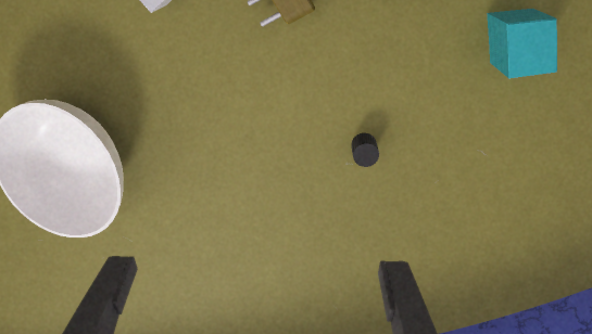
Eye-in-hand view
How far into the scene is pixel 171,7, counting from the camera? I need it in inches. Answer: 13.0 in
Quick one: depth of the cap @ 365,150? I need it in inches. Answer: 14.3 in
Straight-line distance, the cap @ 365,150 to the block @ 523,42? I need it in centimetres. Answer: 15.5 cm
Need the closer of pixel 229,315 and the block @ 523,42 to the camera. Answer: the block @ 523,42
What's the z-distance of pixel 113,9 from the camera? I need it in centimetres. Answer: 33.1 cm
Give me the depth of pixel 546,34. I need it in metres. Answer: 0.282 m
